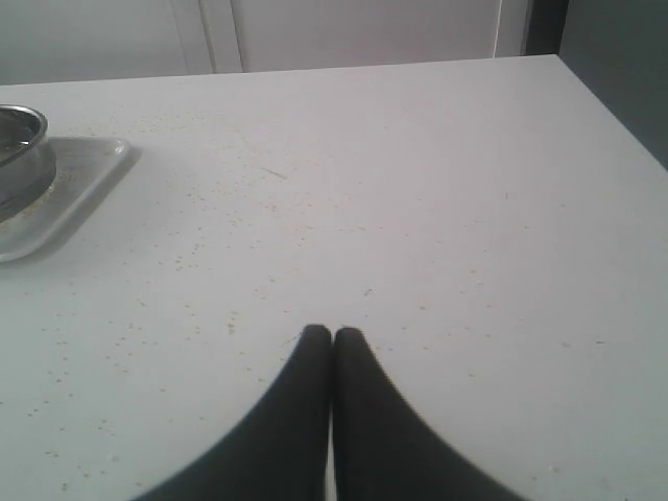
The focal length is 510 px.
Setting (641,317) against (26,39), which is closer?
(641,317)

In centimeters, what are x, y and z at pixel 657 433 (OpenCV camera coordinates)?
(15.8, 10.1, 25.3)

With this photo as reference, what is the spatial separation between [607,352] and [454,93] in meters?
0.37

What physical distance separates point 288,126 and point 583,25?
0.36 metres

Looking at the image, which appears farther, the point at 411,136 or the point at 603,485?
the point at 411,136

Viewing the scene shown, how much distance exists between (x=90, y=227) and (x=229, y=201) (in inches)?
4.54

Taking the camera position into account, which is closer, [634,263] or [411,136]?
[634,263]

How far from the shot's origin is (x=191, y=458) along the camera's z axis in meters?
0.26

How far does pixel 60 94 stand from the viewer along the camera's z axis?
0.69 m

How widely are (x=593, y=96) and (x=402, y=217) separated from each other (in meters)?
0.30

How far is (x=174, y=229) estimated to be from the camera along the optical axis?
0.42 m

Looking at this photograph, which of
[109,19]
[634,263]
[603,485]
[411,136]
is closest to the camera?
[603,485]

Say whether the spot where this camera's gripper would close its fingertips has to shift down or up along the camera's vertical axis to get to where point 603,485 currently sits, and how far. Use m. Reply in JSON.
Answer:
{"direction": "down", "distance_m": 0.085}

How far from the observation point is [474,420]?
266 mm

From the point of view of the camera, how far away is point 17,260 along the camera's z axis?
1.321 ft

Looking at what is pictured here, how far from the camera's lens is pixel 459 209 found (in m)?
0.41

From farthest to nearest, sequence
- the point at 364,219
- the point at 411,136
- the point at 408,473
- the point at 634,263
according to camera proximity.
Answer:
the point at 411,136
the point at 364,219
the point at 634,263
the point at 408,473

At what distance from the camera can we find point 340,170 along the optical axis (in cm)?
47.4

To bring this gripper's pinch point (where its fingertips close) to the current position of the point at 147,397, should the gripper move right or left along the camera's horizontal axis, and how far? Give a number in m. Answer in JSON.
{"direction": "left", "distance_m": 0.104}

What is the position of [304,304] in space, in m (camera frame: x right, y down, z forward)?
(-0.019, 0.051, 0.341)

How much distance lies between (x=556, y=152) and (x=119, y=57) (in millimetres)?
632

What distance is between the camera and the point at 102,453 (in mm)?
267

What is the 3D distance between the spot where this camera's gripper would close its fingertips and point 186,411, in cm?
19.4

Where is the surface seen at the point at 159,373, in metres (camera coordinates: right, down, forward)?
(-0.102, 0.086, 0.305)

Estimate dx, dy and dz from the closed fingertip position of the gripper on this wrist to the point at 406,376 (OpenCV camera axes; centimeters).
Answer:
(4.2, 5.2, 17.0)

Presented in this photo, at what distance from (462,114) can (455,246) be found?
0.736ft

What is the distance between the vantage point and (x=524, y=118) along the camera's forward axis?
0.53 meters
